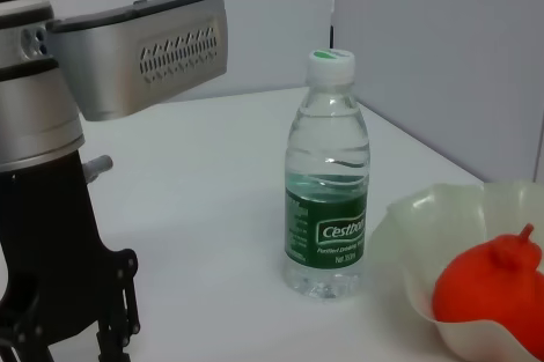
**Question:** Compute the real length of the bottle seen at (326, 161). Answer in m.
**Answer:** 0.179 meters

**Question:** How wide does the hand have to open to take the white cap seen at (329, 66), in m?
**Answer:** 0.030 meters

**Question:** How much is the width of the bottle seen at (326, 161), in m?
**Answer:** 0.058 meters

